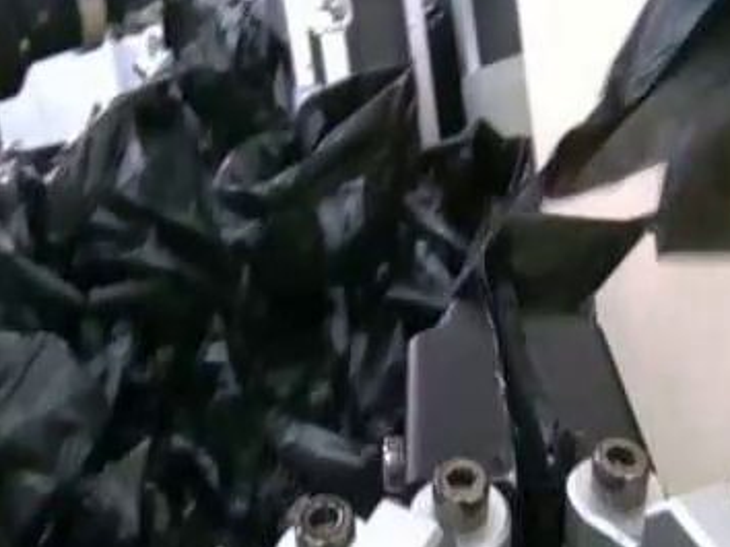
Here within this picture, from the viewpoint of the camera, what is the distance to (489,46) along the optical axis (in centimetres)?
144.2

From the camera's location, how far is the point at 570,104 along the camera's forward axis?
68.2 centimetres

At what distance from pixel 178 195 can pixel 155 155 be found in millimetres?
58

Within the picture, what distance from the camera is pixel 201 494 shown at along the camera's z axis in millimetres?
835

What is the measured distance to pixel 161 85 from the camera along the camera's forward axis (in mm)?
997

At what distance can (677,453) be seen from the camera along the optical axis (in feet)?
1.987

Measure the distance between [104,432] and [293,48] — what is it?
1.828 ft

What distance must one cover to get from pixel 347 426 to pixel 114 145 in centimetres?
43.2

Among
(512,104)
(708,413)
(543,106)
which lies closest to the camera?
(708,413)

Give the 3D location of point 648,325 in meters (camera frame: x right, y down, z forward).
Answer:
(0.270, 0.037, 0.621)

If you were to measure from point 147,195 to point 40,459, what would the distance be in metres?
0.285

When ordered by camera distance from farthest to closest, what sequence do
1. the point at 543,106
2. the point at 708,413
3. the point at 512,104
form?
the point at 512,104, the point at 543,106, the point at 708,413

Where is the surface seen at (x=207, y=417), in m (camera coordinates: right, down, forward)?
(-0.206, 0.142, 0.892)

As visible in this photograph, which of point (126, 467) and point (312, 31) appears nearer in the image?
point (126, 467)

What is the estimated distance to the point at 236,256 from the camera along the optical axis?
90.2cm

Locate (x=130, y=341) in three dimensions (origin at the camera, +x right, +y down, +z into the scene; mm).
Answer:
(-296, 65, 874)

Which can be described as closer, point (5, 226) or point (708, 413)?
point (708, 413)

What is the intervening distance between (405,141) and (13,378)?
52.4cm

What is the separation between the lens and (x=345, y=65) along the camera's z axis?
1150 mm

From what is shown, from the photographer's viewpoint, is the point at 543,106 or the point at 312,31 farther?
the point at 312,31

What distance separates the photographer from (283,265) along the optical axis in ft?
2.876

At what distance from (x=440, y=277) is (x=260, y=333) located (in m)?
0.256

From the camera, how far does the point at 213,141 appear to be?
3.584 feet
